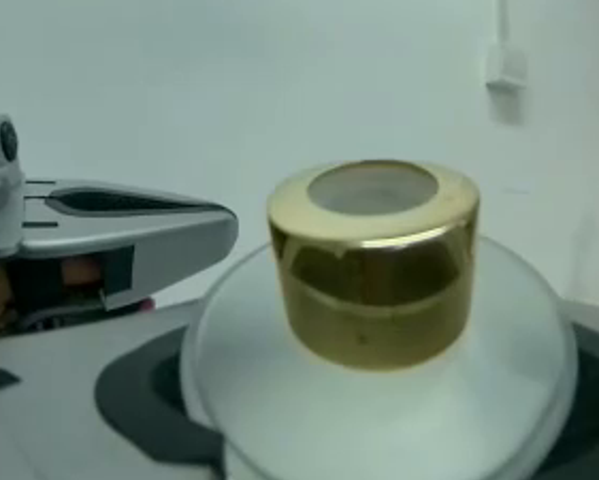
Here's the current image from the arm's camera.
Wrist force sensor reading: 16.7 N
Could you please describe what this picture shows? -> A whitish, rounded object with a shiny gold cap stands close to the camera, with a grey mechanical part to the left and a pale wall behind.
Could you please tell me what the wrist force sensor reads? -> 16.7 N
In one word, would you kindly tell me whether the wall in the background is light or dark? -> Light
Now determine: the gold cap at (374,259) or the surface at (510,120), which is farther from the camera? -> surface at (510,120)
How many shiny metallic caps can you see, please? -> Just one
